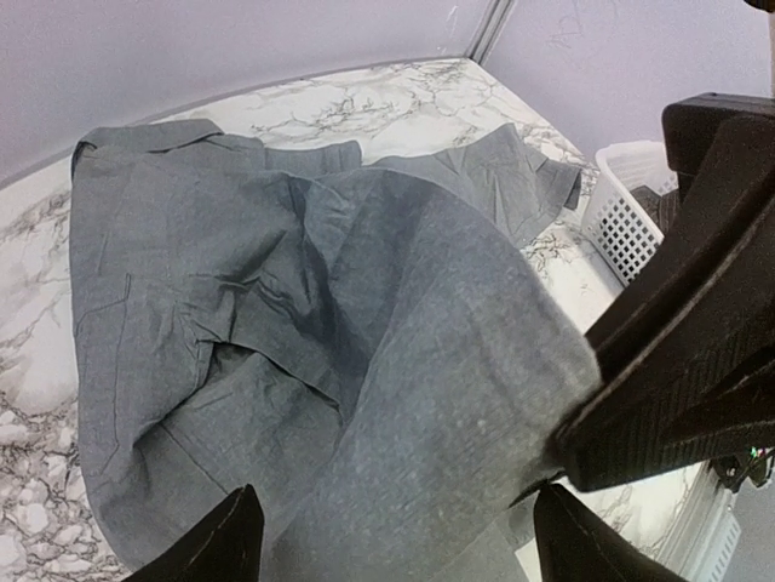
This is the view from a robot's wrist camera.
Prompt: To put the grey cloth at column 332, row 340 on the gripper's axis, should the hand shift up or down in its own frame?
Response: Move down.

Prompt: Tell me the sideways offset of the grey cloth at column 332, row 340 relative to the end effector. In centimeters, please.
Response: 4.6 centimeters left.

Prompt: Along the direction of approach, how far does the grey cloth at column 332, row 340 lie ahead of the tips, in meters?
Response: About 0.185 meters along the axis.

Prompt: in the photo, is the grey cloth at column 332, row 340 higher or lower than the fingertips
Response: In the photo, the grey cloth at column 332, row 340 appears higher than the fingertips.

